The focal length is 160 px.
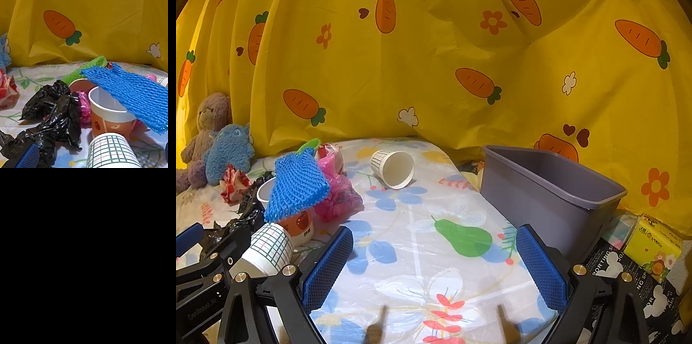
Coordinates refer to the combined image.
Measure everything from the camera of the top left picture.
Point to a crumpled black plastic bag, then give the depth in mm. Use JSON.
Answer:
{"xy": [51, 126], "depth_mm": 208}

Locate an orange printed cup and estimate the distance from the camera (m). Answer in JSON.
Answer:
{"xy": [112, 117], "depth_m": 0.176}

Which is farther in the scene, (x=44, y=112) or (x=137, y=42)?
(x=137, y=42)

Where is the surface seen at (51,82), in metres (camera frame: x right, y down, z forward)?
(-0.092, -0.005, 0.446)

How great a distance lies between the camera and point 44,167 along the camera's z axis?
15.2 centimetres

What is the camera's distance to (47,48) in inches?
21.67

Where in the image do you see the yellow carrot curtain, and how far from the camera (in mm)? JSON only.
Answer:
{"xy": [130, 10], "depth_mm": 453}

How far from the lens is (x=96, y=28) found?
53.5 centimetres

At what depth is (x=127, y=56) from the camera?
1.813 ft

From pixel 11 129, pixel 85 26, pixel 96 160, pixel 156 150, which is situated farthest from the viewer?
pixel 85 26

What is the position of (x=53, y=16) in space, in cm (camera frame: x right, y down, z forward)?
(-11.4, -24.3, 53.6)

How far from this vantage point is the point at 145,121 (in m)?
0.142

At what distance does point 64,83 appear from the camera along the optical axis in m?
0.284

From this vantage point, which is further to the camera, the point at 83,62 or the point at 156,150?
the point at 83,62

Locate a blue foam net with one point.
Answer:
(141,96)

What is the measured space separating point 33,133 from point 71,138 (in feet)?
0.163

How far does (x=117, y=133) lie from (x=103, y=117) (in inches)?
1.14

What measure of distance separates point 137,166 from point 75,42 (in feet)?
1.722

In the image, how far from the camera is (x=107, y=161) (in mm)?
126

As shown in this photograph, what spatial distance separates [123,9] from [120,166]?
470 millimetres

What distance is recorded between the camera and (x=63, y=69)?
52.4 cm

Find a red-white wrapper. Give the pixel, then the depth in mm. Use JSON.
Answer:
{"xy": [1, 91], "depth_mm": 291}
